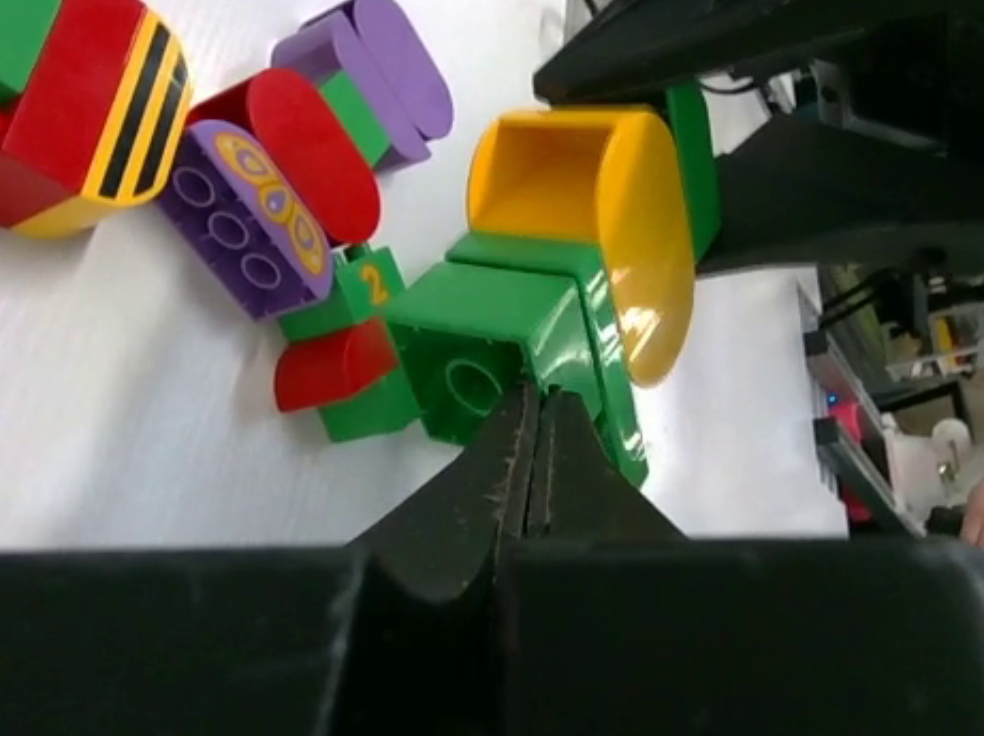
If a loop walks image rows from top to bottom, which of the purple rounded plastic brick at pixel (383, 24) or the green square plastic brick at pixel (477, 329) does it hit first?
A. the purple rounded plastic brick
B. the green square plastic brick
A. the purple rounded plastic brick
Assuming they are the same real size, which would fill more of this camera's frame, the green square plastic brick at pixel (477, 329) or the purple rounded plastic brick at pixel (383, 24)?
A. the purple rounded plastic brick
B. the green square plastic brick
B. the green square plastic brick
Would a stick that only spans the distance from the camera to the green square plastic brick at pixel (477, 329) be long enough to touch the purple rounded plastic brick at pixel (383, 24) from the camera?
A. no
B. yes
A. no
